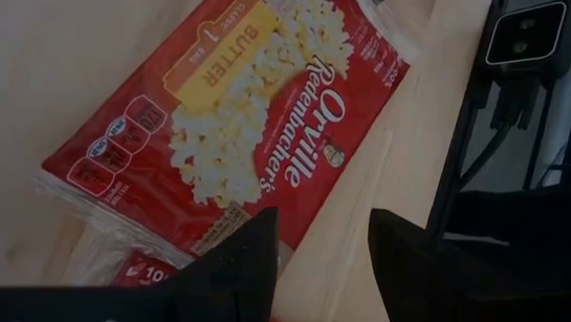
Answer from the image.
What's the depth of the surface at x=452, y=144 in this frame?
I'd estimate 9.8in.

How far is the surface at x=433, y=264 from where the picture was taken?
Somewhere near 2.6in.

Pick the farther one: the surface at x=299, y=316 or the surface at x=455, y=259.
The surface at x=299, y=316 is further away.

